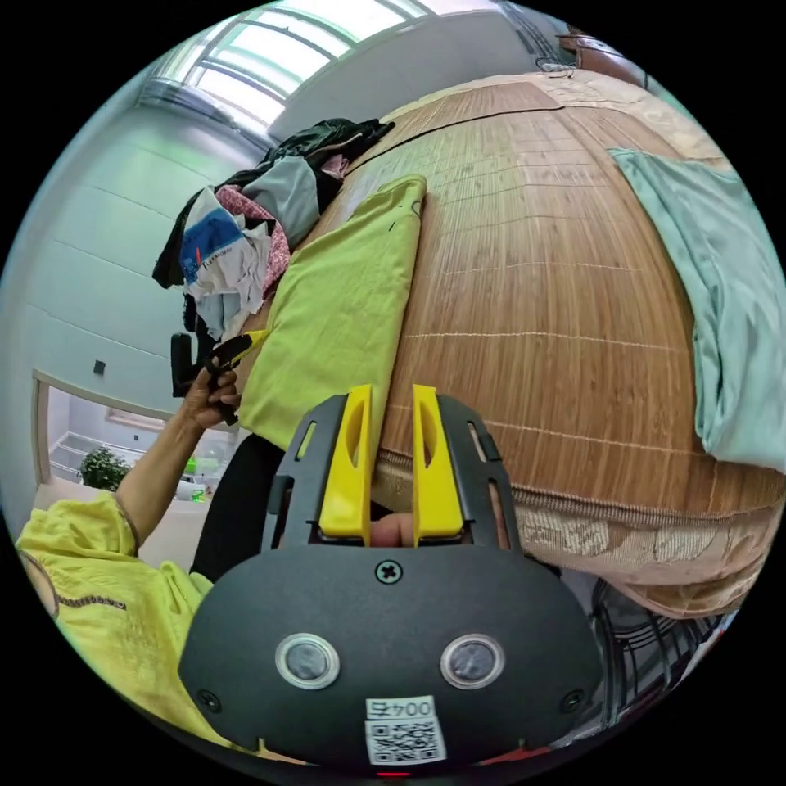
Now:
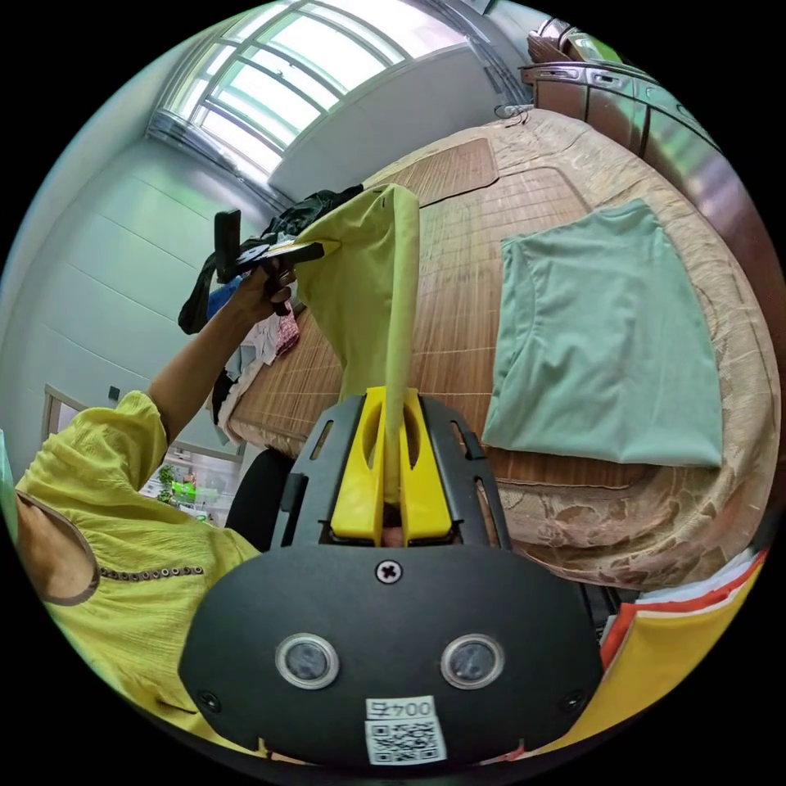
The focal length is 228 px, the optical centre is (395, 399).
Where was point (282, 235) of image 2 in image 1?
[279, 160]
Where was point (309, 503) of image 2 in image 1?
on the gripper
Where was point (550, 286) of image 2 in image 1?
out of view
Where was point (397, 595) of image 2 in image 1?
on the gripper
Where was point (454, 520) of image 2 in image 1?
on the gripper
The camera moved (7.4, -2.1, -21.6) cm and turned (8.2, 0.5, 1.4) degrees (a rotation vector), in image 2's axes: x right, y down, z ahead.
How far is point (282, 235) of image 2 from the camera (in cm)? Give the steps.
Match in image 1: (279, 160)
Lens distortion: too large to triangulate
Estimated depth ~ 78.1 cm
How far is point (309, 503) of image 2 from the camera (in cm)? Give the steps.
Match in image 1: it moves with the camera, so can't triangulate
Estimated depth ~ 6.5 cm
